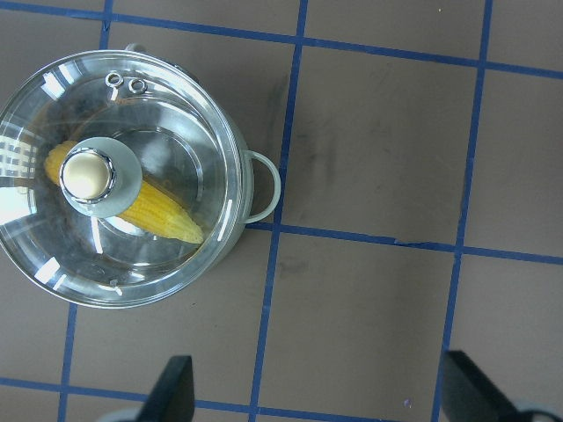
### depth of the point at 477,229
It's 0.527 m away.

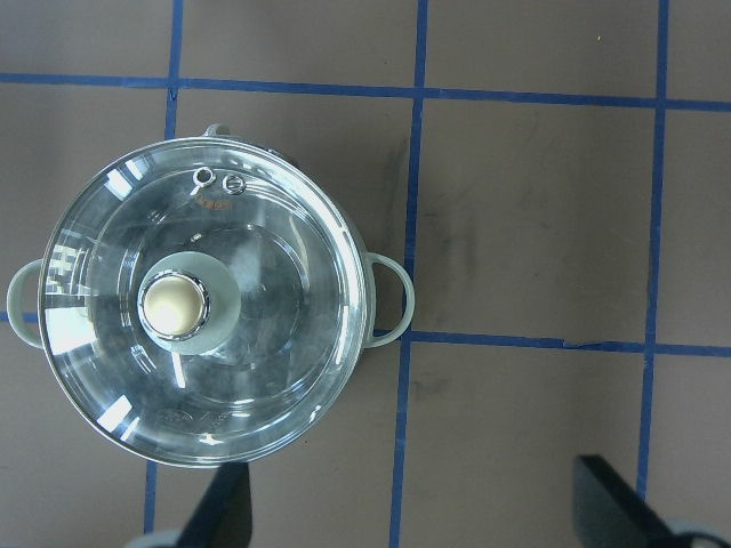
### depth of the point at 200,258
It's 0.348 m away.

